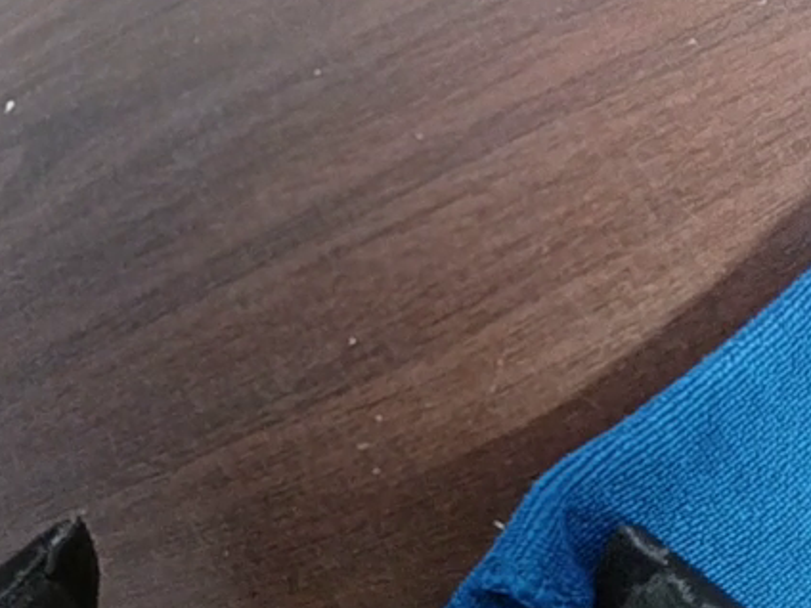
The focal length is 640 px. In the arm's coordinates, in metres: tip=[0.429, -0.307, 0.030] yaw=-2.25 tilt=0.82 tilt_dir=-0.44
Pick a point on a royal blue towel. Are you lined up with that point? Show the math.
Royal blue towel: at (781, 465)
Spot straight below the gripper: (370, 556)
Error right in the picture ≈ 0.075 m
Error up in the picture ≈ 0.012 m
Picture right, in the arm's axes = (cos(yaw), sin(yaw)) = (cos(-2.25), sin(-2.25)) = (-0.628, -0.778)
Picture up, in the arm's axes = (-sin(yaw), cos(yaw)) = (0.778, -0.628)
Move = error right · picture right + error up · picture up = 0.075 · (-0.628, -0.778) + 0.012 · (0.778, -0.628) = (-0.038, -0.066) m
Target = tip + move = (0.429, -0.307) + (-0.038, -0.066) = (0.391, -0.373) m
Length of the move = √((-0.038)² + (-0.066)²) = 0.076 m
Lined up (within 0.02 m)? 0.076 ≥ 0.02, so no
